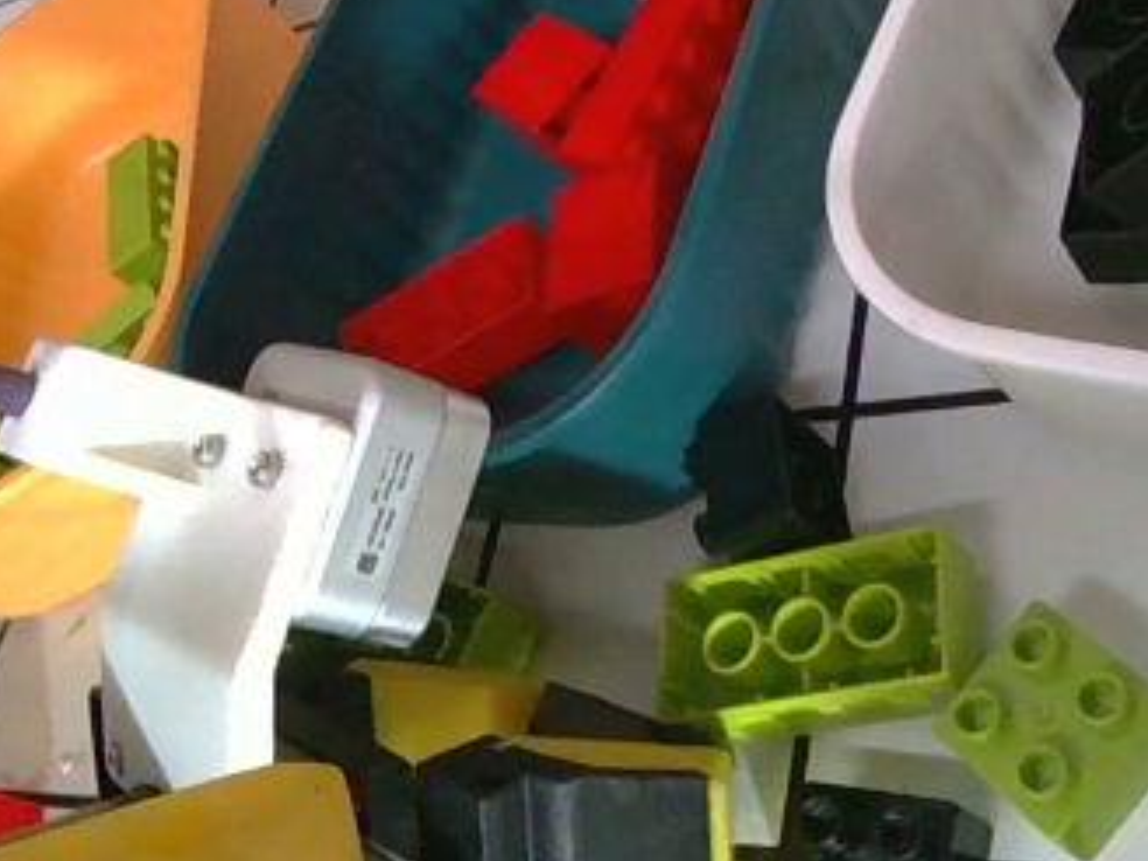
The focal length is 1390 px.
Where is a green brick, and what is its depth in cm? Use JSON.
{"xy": [1055, 719], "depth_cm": 24.3}
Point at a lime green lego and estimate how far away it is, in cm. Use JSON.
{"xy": [852, 631], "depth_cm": 26.9}
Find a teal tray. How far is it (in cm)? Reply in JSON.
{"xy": [386, 169], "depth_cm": 41.4}
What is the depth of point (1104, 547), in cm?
27.6
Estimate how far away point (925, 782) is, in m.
0.268
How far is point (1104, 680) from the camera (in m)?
0.239
